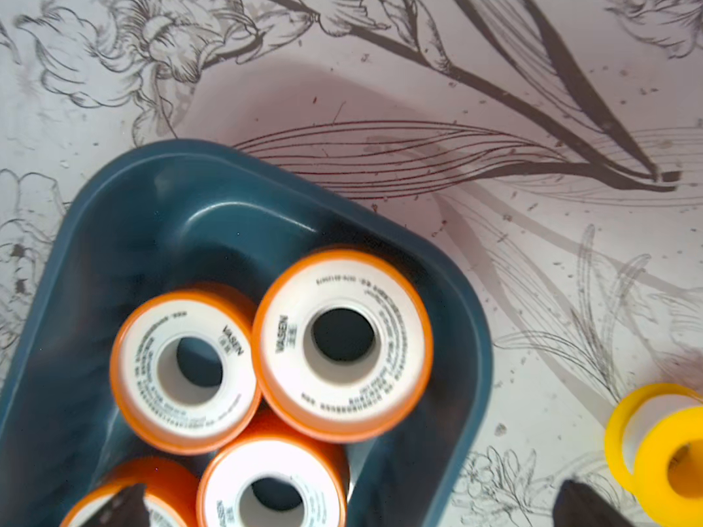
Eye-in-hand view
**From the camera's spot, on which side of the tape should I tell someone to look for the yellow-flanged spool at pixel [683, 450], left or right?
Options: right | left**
right

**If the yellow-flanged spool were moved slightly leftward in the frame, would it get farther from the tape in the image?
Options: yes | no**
no

